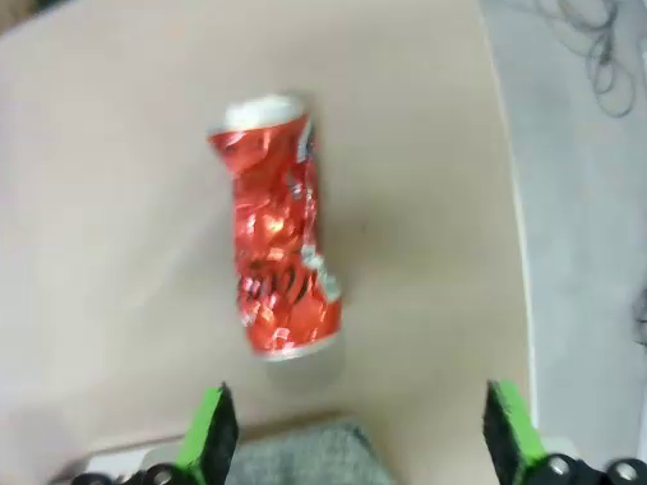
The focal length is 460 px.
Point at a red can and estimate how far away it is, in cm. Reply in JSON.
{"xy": [278, 263], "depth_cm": 23.0}
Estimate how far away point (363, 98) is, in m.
0.245
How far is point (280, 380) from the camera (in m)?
0.288
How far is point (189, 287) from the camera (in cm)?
26.5
